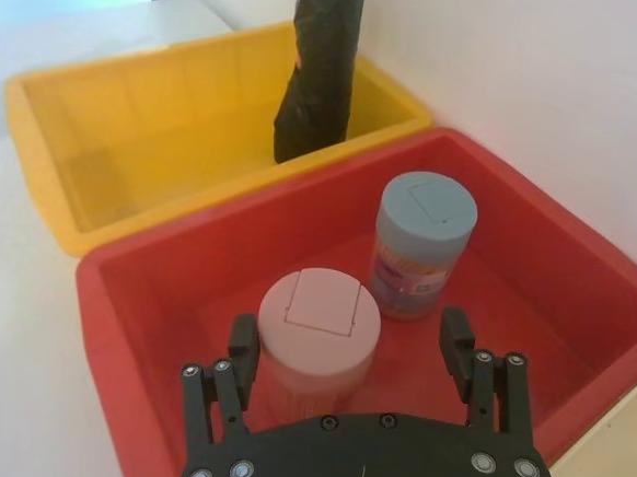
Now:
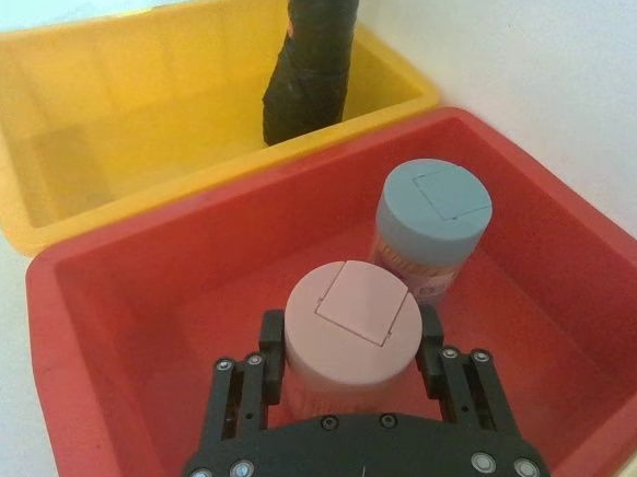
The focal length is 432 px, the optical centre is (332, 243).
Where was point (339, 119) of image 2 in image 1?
[343, 139]
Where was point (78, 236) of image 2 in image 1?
[118, 240]
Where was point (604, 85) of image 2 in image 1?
[573, 106]
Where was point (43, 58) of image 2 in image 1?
[79, 89]
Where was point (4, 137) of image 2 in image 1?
[51, 157]
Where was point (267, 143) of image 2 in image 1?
[277, 161]
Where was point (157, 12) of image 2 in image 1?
[179, 48]
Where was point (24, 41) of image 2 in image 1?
[65, 75]
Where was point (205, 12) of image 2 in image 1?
[221, 47]
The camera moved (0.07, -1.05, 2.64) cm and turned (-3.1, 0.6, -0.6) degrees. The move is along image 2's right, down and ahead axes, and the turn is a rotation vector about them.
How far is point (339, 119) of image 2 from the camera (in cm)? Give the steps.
Same point in image 1: (343, 139)
Lens distortion: small
With the camera's turn undone = (343, 139) rotated by (3.1, -0.6, 0.6) degrees = (340, 114)
Disparity in y = 114 − 119 = -5 px, too small to triangulate
Depth ≈ 29.5 cm
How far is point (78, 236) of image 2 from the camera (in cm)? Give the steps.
Same point in image 1: (118, 240)
Lens distortion: small
With the camera's turn undone = (118, 240) rotated by (3.1, -0.6, 0.6) degrees = (112, 214)
Disparity in x = 112 − 78 = 34 px
Pixels from centre = 112 − 332 = -220 px
Depth = (focal length × move right − pixels from centre × move ahead) / disparity = (432 × 0.07 − (-220) × 2.64) / 34 = (30.24 − (-580.8)) / 34 = 611.04 / 34 = 18.0 cm
